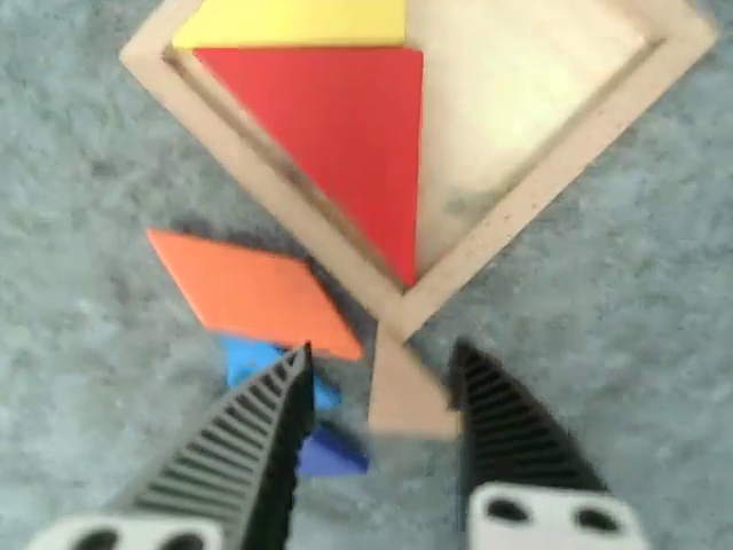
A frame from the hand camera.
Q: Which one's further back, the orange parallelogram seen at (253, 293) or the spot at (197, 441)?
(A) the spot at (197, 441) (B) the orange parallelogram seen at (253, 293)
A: B
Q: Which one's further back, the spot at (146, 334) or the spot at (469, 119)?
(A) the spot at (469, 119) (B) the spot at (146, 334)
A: B
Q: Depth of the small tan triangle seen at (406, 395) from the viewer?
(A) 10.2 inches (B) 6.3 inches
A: B
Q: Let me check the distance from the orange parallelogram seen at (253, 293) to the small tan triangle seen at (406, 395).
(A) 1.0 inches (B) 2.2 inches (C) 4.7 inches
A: B
